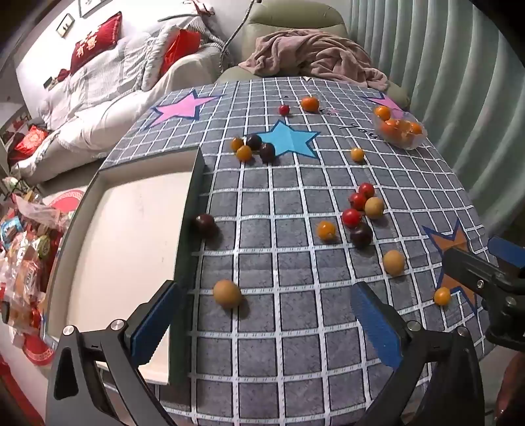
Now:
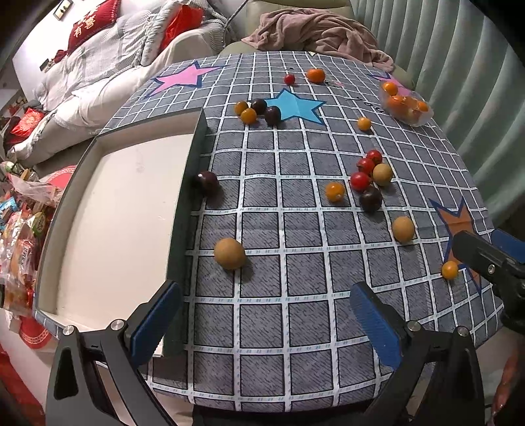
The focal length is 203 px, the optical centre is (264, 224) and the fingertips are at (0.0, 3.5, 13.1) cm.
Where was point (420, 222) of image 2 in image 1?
[412, 252]
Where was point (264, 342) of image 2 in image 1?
[260, 371]
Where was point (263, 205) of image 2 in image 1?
[258, 247]
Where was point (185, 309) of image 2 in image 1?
[188, 342]
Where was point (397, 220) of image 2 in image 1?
[388, 253]
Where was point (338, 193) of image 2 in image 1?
[329, 233]
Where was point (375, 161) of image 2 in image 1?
[367, 195]
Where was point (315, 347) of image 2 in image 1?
[307, 376]
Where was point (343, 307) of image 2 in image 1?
[333, 339]
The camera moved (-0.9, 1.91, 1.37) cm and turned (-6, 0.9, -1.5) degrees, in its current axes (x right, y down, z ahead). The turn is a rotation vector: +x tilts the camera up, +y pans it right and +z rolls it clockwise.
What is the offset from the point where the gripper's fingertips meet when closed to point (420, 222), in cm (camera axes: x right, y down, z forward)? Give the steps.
Match in image 1: (412, 252)
Lens distortion: too large to triangulate
Estimated depth ≈ 18.7 cm
Right of the camera ≈ 18.4 cm
Down from the camera ≈ -0.2 cm
Offset = (right, down, depth) - fingertips = (18.4, -0.2, 18.7) - (0.0, 3.5, 13.1) = (18.4, -3.7, 5.6) cm
Between the fingers? no
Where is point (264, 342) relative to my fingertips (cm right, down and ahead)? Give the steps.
Match in image 1: (260, 371)
Lens distortion: too large to triangulate
Estimated depth ≈ 14.0 cm
Right of the camera ≈ 0.0 cm
Down from the camera ≈ 9.3 cm
Offset = (right, down, depth) - fingertips = (0.0, 9.3, 14.0) - (0.0, 3.5, 13.1) = (0.0, 5.8, 0.9) cm
Between the fingers? no
